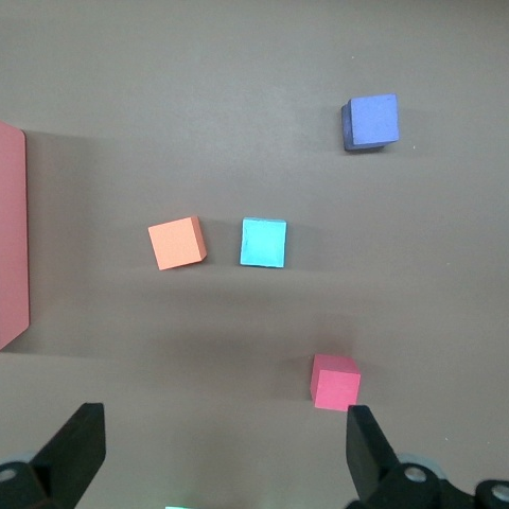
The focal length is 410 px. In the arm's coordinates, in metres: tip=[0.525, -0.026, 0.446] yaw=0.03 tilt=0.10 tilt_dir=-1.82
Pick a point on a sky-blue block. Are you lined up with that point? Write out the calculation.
Sky-blue block: pixel (263, 239)
Going straight down, the gripper lands at: (253, 252)
Error right in the image ≈ 0.013 m
Error up in the image ≈ 0.018 m
Image right, in the arm's axes = (cos(yaw), sin(yaw)) = (cos(0.03), sin(0.03)) = (1.000, 0.030)
Image up, in the arm's axes = (-sin(yaw), cos(yaw)) = (-0.030, 1.000)
Move = error right · image right + error up · image up = 0.013 · (1.000, 0.030) + 0.018 · (-0.030, 1.000) = (0.012, 0.018) m
Goal = tip + move = (0.525, -0.026) + (0.012, 0.018) = (0.537, -0.008) m
Length of the move = √(0.012² + 0.018²) = 0.022 m
Lined up (within 0.02 m)? 0.022 ≥ 0.02, so no
